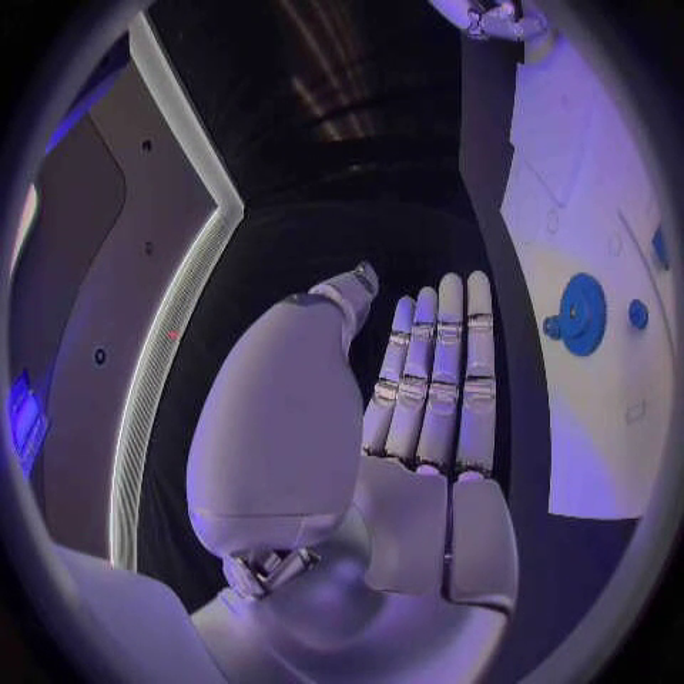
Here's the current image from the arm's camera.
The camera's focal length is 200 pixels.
Prompt: depth from camera for point 188,281
Answer in a sentence.
Response: Point 188,281 appears at a camera distance of 131.2 centimeters.

Prompt: What depth would a depth sensor at the camera report for point 349,193? Answer in a sentence.
Response: Looking through the camera, point 349,193 is about 102.6 centimeters away.

Prompt: Point 208,235 or point 331,190, which one's closer? Answer in a sentence.
Response: Comparing point 331,190 and point 208,235, the smaller distance from the camera belongs to point 331,190.

Prompt: So how far away from us is point 185,213 in this picture? Answer in a sentence.
Response: As far as I can tell, point 185,213 is 115.7 centimeters from the camera.

Prompt: In this picture, how far from the camera is point 215,158? Answer in a sentence.
Response: Along the camera's viewing axis, point 215,158 is 118.0 centimeters out.

